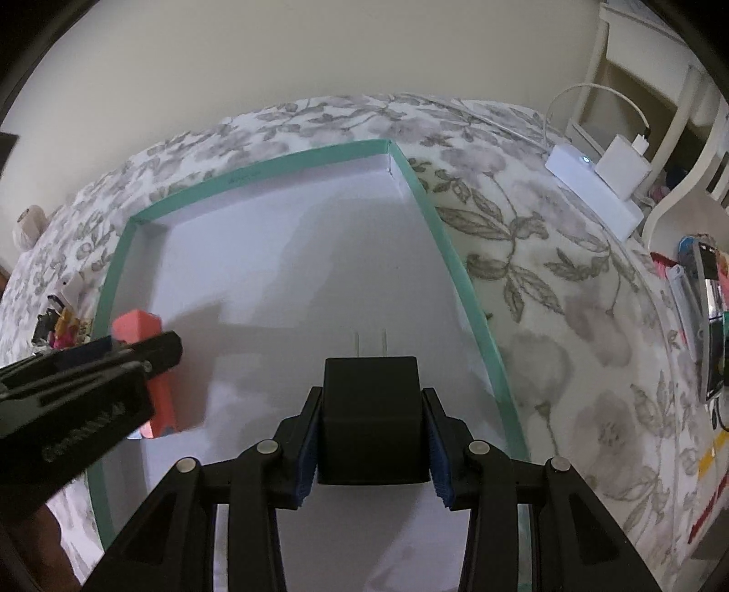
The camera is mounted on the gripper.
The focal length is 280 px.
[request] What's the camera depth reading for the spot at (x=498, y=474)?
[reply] About 5.9 centimetres.
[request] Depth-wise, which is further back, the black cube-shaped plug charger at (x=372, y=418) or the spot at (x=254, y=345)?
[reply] The spot at (x=254, y=345).
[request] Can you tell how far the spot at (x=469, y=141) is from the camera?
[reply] About 23.2 centimetres.
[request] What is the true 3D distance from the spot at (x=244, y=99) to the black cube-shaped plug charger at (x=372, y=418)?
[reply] About 45.1 centimetres.
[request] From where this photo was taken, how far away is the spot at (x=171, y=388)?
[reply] About 13.3 centimetres.
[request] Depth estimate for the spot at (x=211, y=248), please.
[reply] About 17.5 centimetres.
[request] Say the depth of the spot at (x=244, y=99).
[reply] About 28.8 centimetres.
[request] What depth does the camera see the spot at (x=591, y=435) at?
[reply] About 11.6 centimetres.
